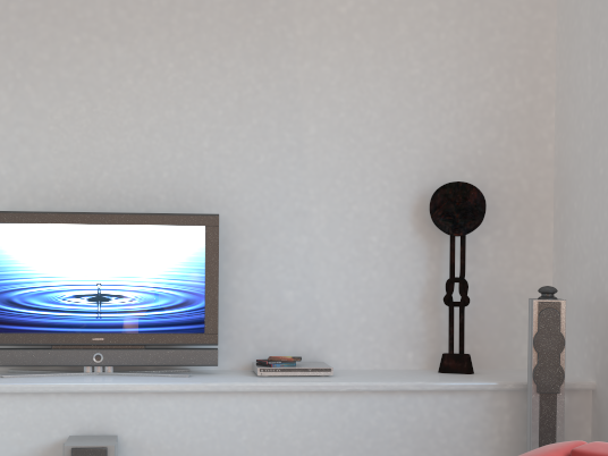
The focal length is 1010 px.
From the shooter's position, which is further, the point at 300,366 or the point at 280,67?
the point at 280,67

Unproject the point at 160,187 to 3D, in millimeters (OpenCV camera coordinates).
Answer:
(-849, -237, 5943)

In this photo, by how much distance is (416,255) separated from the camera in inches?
242

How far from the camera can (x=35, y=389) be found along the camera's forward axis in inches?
204

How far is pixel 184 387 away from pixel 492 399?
1708 millimetres

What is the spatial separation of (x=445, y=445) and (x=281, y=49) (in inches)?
98.5

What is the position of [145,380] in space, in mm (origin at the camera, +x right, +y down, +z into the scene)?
(-856, 825, 5382)

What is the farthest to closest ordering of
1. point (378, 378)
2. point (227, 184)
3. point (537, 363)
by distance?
point (227, 184) > point (378, 378) > point (537, 363)

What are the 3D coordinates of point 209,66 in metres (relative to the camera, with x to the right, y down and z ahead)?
(-0.56, -0.96, 6.01)

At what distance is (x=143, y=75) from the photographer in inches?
234

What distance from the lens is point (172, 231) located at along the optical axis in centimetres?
571

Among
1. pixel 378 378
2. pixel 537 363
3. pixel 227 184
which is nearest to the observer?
pixel 537 363

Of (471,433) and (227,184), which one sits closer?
(471,433)

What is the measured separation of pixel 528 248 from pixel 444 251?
1.74 ft

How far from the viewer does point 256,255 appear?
19.7ft

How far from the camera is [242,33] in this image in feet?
19.8

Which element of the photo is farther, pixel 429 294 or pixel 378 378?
pixel 429 294

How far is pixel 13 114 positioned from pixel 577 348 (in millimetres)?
3549

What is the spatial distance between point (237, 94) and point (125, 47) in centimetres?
71

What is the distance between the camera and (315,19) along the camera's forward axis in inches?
240

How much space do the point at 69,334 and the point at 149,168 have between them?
3.55 ft

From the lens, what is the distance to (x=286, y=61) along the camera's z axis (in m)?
6.07

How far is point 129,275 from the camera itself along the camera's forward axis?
5663 millimetres
